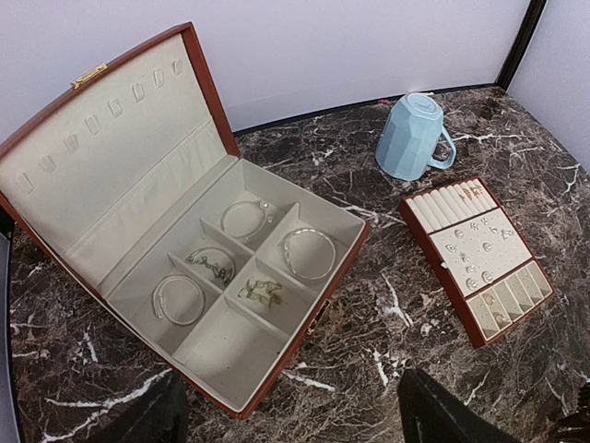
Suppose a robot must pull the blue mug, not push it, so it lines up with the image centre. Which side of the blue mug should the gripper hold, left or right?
Left.

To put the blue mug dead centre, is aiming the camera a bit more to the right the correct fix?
Yes.

